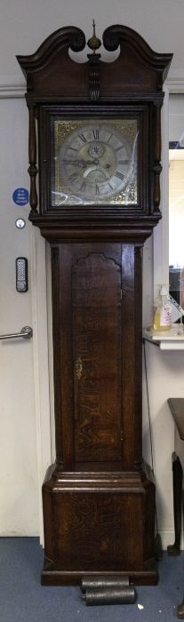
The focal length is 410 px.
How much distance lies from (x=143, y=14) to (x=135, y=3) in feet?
0.16

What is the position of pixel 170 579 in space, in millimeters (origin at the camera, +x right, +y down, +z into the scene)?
(302, 1040, 1602)

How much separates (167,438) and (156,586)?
1.77 feet

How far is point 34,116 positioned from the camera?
4.48ft

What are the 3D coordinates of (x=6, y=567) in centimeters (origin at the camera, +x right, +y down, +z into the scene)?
(-35, 105, 169)

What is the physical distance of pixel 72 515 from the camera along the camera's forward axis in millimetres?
1504

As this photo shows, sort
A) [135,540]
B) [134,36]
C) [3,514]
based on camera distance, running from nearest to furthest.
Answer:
[134,36] → [135,540] → [3,514]

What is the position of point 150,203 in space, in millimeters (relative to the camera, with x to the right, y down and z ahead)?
(196, -357, 1381)

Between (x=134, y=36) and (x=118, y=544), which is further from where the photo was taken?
(x=118, y=544)

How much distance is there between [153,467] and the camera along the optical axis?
5.77 ft

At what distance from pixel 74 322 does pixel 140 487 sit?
2.08ft

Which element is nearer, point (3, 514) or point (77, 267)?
point (77, 267)

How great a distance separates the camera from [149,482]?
4.94 ft

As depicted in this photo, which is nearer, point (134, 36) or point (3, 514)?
point (134, 36)

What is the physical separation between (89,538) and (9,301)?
0.96 m

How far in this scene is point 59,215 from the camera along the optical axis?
53.8 inches

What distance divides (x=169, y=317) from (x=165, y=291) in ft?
0.33

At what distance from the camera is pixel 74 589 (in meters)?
1.55

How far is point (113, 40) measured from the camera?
1289 mm

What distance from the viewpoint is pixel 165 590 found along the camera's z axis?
1546 millimetres

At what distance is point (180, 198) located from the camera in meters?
1.72

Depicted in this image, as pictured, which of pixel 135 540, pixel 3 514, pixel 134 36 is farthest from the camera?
pixel 3 514

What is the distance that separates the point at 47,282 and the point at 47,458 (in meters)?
0.75
